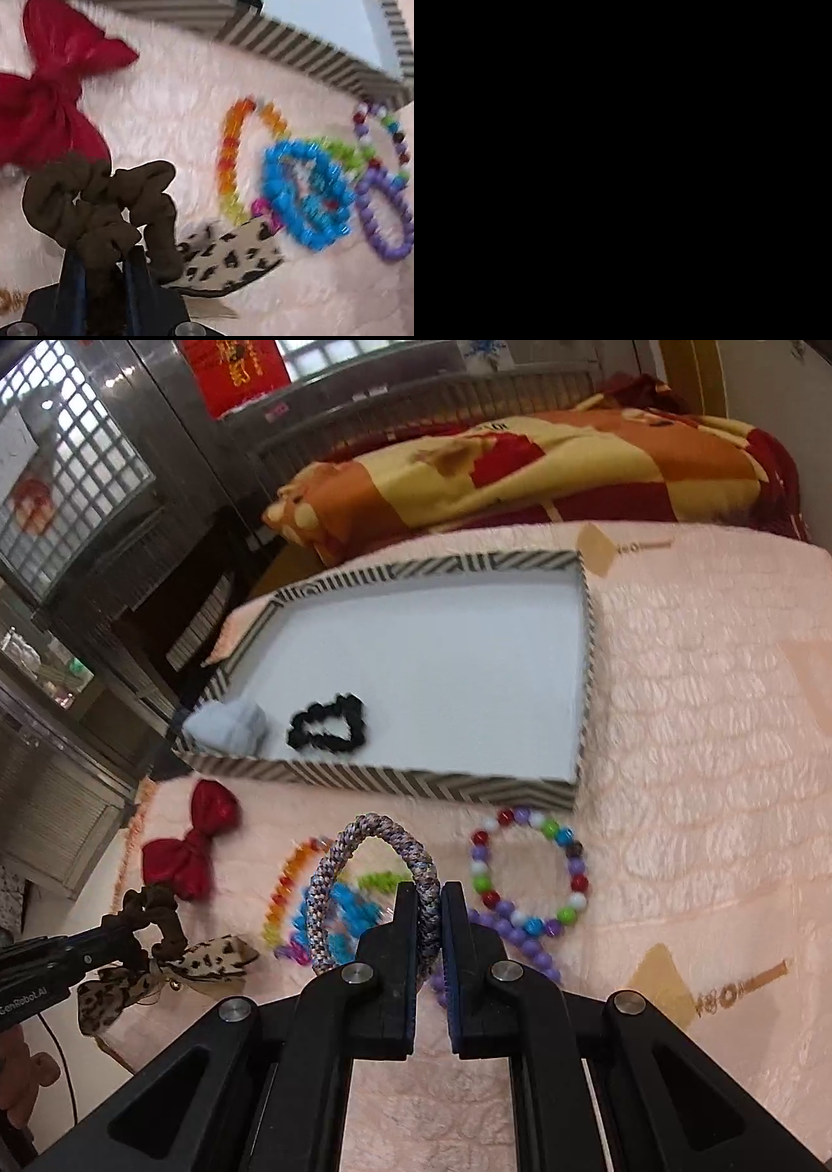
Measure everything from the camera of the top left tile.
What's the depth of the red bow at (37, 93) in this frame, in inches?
About 6.4 inches.
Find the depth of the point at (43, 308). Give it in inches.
Maybe 3.2 inches.
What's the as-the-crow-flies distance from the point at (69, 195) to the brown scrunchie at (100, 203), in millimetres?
11 millimetres
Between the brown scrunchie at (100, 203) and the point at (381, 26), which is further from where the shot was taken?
The farther one is the point at (381, 26).
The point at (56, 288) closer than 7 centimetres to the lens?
no
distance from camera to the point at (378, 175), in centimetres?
Maybe 27.0 centimetres.
